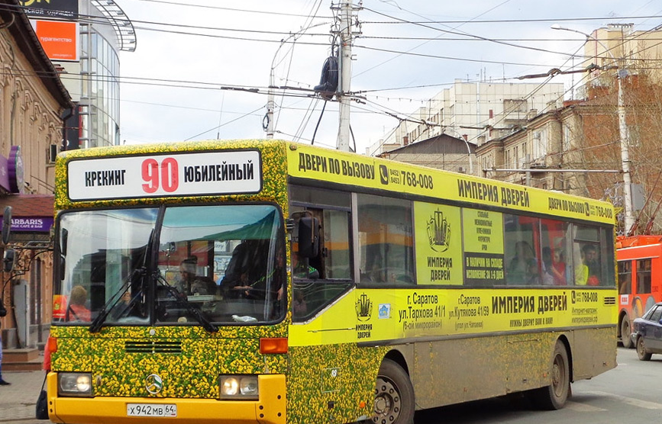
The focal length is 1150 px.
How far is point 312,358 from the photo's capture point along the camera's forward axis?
10158 mm

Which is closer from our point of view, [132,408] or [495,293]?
[132,408]

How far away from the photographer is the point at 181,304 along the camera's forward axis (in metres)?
9.95

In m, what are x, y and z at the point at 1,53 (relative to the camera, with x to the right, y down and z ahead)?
(-8.70, -4.21, 30.14)

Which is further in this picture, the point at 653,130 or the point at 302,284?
the point at 653,130

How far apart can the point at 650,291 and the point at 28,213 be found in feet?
59.3

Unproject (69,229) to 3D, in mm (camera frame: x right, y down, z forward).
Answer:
(-2426, 167, 10594)

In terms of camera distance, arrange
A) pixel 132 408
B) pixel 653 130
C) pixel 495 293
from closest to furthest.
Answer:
1. pixel 132 408
2. pixel 495 293
3. pixel 653 130

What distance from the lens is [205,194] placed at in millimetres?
10146

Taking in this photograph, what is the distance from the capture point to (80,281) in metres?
10.3

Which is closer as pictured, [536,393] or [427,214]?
[427,214]

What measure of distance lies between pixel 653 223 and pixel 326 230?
140 feet

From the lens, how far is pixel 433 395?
12479 mm

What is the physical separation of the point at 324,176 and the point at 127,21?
15935 mm

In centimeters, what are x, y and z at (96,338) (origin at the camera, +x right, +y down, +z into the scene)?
(-209, 113, 1017)

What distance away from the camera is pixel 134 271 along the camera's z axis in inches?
397

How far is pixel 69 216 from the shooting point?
34.9ft

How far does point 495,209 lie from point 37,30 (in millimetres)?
32992

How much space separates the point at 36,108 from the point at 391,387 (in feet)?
97.5

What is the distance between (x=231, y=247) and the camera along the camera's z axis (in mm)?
9963

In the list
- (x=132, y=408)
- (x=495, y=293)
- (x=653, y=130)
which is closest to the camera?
(x=132, y=408)

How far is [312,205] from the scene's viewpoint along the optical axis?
10523 millimetres

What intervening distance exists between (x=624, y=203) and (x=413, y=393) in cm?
3344
